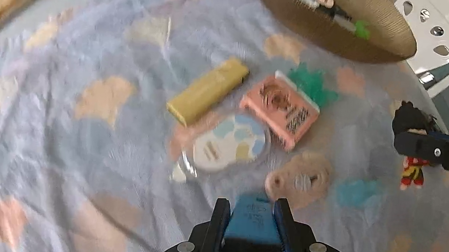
- First claim: the flat blue rectangular plastic block at <253, 222> is not nearer the camera than the round pale tape dispenser. Second claim: the round pale tape dispenser is not nearer the camera than the flat blue rectangular plastic block at <253, 222>. Which is mistaken, the first claim or the second claim?
- the first claim
- Rebuilding this photo as paper cutout layers, should the flat blue rectangular plastic block at <253, 222> be placed in front of the round pale tape dispenser?
- yes
